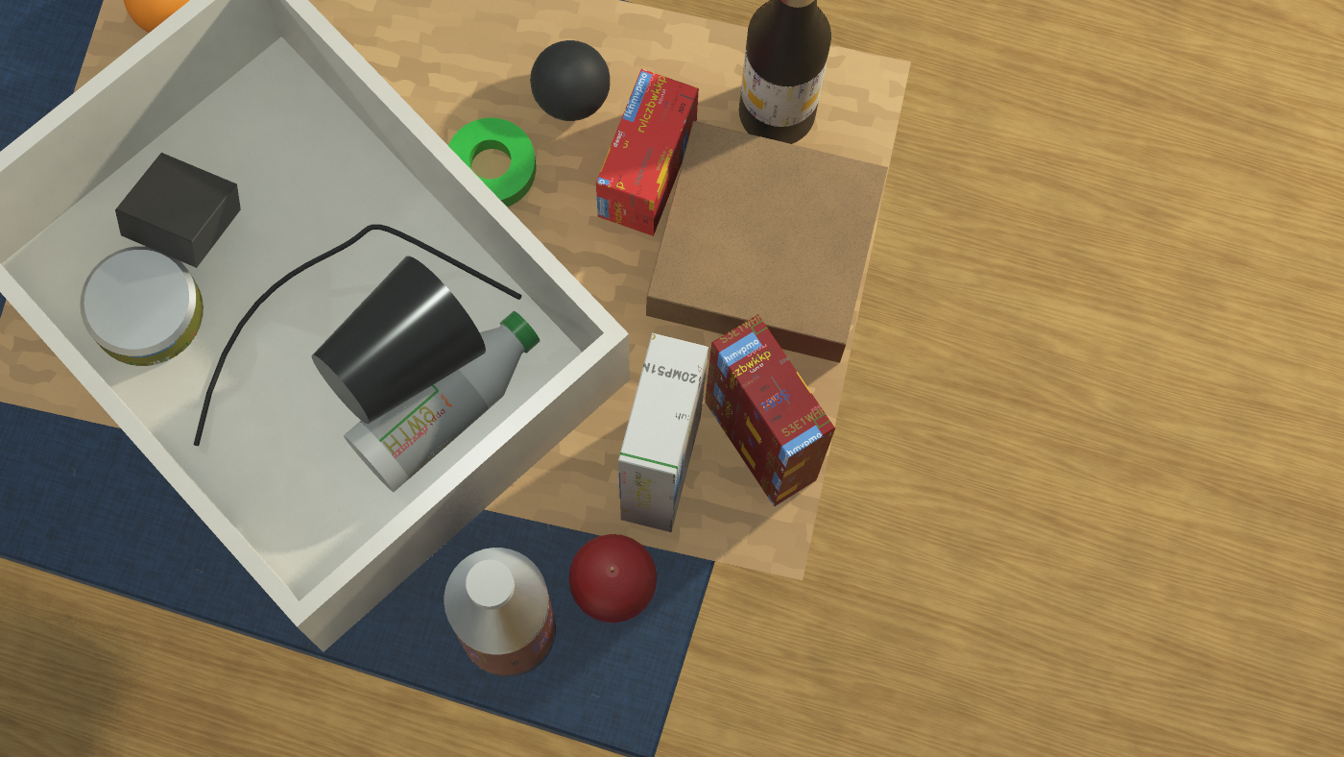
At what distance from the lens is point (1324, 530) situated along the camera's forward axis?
230.7cm

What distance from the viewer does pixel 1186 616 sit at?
227.9 cm

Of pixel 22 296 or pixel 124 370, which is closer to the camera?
pixel 22 296

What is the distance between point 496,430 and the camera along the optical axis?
1431 millimetres

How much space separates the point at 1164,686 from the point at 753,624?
449 millimetres

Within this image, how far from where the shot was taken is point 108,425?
155.2cm

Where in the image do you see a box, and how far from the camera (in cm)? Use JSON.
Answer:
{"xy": [767, 410], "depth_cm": 139.8}

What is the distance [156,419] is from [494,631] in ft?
1.164

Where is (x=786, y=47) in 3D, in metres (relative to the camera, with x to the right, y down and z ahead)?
(0.080, -0.231, 1.464)

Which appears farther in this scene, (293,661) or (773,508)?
(293,661)

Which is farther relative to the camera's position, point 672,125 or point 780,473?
point 672,125

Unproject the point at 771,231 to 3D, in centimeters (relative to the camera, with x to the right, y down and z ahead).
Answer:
(7.3, -10.8, 154.8)

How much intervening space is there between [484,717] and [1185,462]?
0.820 meters

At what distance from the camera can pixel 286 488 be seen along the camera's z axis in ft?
5.046

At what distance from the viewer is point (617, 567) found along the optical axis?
4.825 feet

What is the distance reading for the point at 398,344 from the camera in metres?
1.435

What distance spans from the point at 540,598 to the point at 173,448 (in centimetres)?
34.2

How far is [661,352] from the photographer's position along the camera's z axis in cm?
137.4
